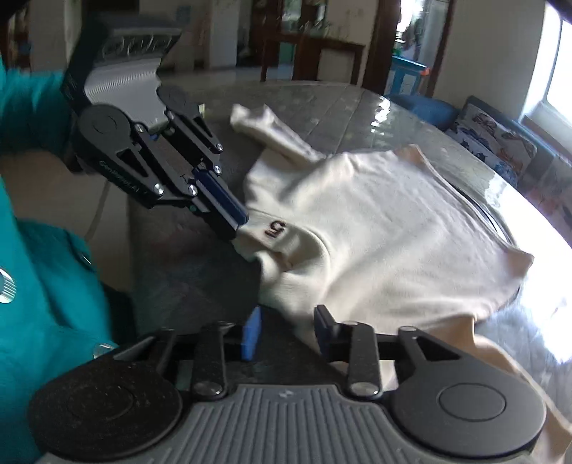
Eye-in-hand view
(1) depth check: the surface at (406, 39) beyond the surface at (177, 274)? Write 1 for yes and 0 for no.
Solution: 1
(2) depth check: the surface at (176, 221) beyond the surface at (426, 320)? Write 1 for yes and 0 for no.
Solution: 1
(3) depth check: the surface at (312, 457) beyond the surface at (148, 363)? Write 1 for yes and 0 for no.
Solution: 0
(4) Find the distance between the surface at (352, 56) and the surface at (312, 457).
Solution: That's roughly 119.0 inches.
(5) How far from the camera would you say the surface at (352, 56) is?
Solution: It's 85.8 inches away.
